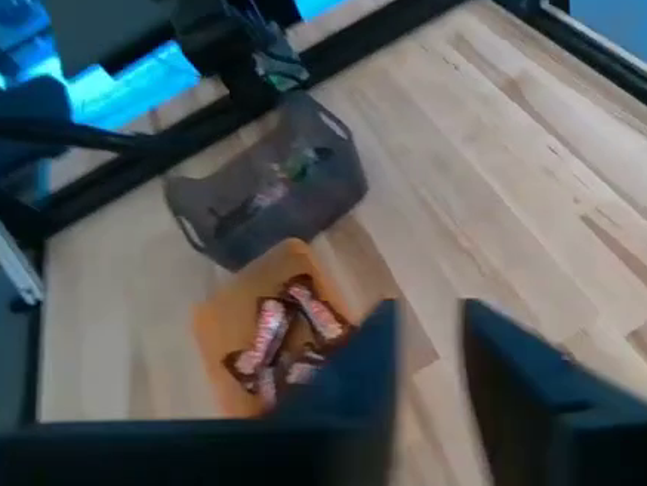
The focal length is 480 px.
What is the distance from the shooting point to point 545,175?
1.518 feet

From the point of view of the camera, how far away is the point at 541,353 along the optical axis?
0.073 meters

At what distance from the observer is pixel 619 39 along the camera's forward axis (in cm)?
169.9

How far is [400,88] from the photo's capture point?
2.060 feet

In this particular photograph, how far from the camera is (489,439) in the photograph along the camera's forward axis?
0.268ft

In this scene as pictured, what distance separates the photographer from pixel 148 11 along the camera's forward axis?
0.913m

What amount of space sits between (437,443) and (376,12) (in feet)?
2.042

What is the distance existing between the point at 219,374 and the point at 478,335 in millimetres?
379

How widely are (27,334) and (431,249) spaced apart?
19.90 inches

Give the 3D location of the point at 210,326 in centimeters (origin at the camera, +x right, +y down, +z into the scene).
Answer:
(-10.0, 7.6, 45.9)

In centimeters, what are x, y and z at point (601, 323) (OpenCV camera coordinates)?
(22.7, 6.6, 36.5)

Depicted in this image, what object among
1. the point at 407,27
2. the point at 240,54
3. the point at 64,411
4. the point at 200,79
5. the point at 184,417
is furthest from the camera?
the point at 200,79

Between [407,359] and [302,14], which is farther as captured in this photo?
[302,14]

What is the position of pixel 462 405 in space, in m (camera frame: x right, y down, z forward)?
(0.113, 0.131, 0.378)

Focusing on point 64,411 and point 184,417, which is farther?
point 64,411

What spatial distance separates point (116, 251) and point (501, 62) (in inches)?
21.68

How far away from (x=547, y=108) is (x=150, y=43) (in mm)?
714

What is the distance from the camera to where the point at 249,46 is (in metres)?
0.627

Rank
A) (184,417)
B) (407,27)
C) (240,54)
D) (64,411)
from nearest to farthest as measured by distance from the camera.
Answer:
(184,417) < (64,411) < (240,54) < (407,27)

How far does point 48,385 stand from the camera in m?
0.576

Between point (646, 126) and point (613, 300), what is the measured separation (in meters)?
0.201

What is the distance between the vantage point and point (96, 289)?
0.638m

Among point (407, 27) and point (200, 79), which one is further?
point (200, 79)
